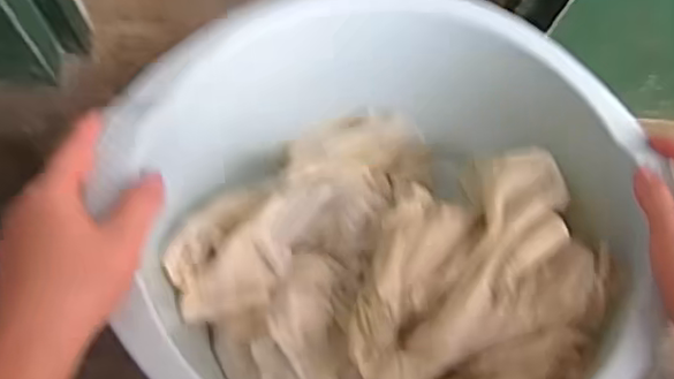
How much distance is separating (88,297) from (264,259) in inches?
5.53

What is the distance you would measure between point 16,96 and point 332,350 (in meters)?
1.162

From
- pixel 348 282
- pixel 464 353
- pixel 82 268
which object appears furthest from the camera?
pixel 348 282

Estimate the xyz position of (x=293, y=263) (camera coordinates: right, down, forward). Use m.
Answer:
(-0.029, 0.054, 0.523)

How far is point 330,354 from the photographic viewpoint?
50.2 centimetres

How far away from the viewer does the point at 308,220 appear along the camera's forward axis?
519 mm

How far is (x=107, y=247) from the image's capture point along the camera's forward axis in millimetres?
406

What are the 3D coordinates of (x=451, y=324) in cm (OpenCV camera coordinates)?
(7.5, 8.8, 45.6)

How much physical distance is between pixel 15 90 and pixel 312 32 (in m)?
1.064

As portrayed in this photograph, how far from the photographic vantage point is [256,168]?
1.907ft

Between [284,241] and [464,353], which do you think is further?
[284,241]

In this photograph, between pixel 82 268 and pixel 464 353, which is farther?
pixel 464 353

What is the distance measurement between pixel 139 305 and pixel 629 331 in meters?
0.293

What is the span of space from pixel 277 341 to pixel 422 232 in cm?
12.5

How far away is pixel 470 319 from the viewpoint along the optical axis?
455 millimetres

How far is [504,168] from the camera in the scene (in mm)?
494

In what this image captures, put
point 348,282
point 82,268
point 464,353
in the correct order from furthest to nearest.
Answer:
point 348,282
point 464,353
point 82,268

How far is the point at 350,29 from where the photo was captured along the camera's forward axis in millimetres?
574

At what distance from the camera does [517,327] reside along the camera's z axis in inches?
18.16

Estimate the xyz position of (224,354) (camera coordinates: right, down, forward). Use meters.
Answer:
(-0.079, 0.119, 0.524)

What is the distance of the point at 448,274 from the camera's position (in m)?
0.459

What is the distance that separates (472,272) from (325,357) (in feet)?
0.402
